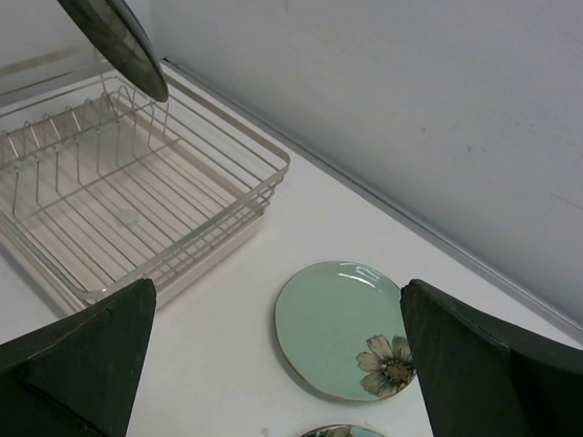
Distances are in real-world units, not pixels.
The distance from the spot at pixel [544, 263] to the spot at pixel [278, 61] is 0.579 m.
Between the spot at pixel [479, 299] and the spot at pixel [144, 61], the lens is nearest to the spot at pixel [144, 61].
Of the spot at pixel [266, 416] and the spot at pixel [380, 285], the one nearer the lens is the spot at pixel [266, 416].
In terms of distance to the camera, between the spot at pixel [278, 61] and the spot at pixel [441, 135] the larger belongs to the spot at pixel [278, 61].
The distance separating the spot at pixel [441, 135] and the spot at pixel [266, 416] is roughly 0.486 m.
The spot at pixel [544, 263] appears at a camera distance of 0.649 m.
